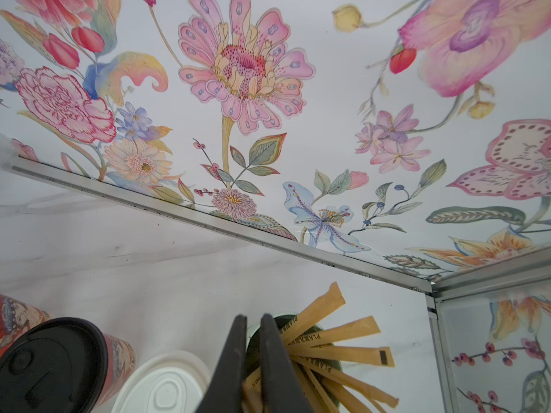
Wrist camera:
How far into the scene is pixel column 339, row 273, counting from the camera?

About 18.8 in.

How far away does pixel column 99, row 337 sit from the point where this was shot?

About 8.0 in.

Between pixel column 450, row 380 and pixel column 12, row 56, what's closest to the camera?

Pixel column 12, row 56.

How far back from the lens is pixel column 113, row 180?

About 17.9 in.

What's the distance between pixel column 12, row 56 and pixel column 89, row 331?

About 14.1 in.

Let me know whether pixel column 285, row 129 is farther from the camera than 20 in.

No.

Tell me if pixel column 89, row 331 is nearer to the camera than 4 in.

No.

